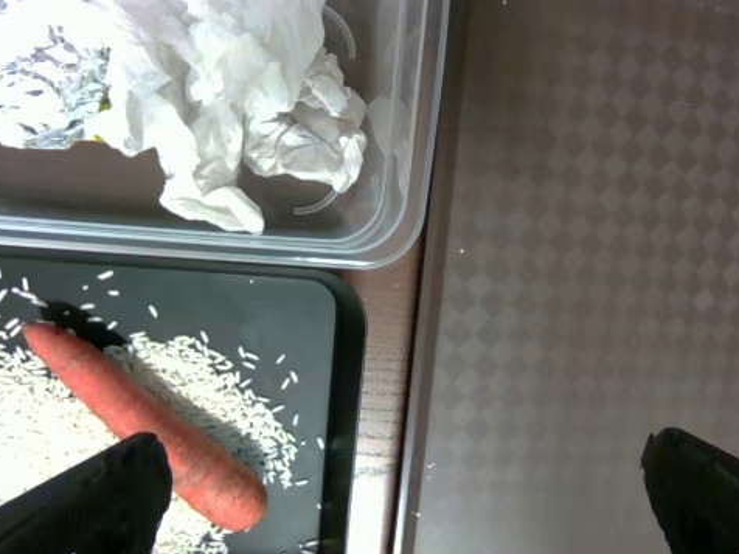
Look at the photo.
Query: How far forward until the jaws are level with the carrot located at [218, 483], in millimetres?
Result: 91 mm
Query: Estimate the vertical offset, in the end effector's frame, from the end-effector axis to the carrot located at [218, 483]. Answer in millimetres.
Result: down by 109 mm
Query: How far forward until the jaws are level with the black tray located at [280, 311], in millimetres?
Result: 145 mm
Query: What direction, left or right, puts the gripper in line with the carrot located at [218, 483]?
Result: left
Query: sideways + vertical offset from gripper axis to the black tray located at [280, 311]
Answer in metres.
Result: left by 0.060 m; down by 0.051 m
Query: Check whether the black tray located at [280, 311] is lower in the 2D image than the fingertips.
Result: no
